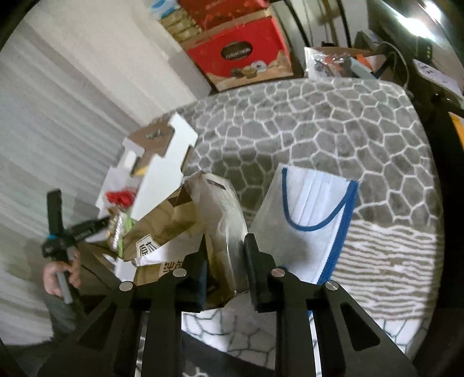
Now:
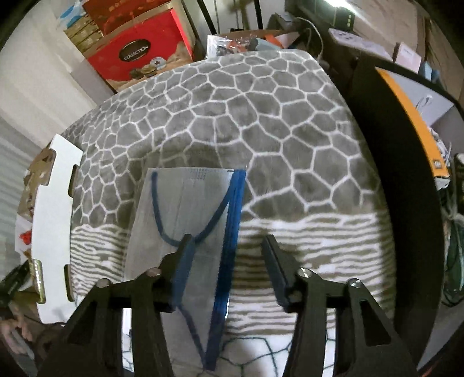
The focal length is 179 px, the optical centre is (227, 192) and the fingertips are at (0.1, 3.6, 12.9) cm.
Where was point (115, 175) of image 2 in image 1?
[242, 162]
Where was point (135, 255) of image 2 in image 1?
[258, 232]
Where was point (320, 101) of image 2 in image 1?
[410, 136]
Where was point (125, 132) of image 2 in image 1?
[251, 127]
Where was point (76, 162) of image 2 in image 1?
[191, 143]
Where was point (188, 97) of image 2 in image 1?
[311, 110]
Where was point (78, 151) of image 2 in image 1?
[194, 133]
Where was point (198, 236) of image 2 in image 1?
[318, 225]
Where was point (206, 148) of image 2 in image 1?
[330, 158]
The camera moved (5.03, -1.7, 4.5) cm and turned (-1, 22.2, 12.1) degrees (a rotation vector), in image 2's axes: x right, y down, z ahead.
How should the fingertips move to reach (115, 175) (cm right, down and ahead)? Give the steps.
Same point in image 1: (242, 162)
Lens distortion: too large to triangulate
Depth by eye ≈ 17.6 cm
Right of the camera ≈ -12.9 cm
Down from the camera ≈ -2.0 cm
Offset = (right, down, depth) - fingertips = (-12.9, -2.0, 17.6) - (0.1, 3.6, 12.9) = (-13.0, -5.6, 4.7) cm
Would closing now pinch that exact spot? no
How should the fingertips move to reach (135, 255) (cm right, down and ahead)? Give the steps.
Same point in image 1: (258, 232)
Lens distortion: too large to triangulate
Depth by eye ≈ 14.0 cm
Right of the camera ≈ -8.4 cm
Down from the camera ≈ 5.7 cm
Offset = (right, down, depth) - fingertips = (-8.4, 5.7, 14.0) - (0.1, 3.6, 12.9) = (-8.5, 2.1, 1.1) cm
Would closing now pinch that exact spot? no
